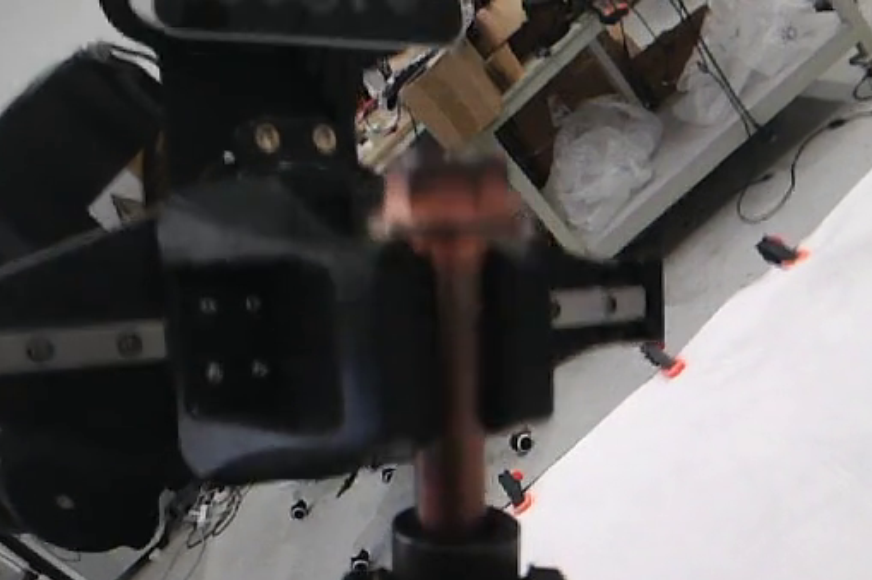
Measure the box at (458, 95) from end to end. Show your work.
Physical size ~ 24.1 cm
Endpoints: (425, 124), (487, 71)
Apparent size = sqrt((487 - 425)**2 + (124 - 71)**2) = 82 px
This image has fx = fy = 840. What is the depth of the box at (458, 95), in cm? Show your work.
Depth = focal length * physical size / apparent size = 840 * 24.1 / 82 = 246.9 cm
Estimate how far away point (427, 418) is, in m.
0.099
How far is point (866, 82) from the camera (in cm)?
264.8
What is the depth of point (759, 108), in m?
2.675
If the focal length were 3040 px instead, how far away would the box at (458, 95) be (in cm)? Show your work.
Depth = focal length * physical size / apparent size = 3040 * 24.1 / 82 = 893.5 cm
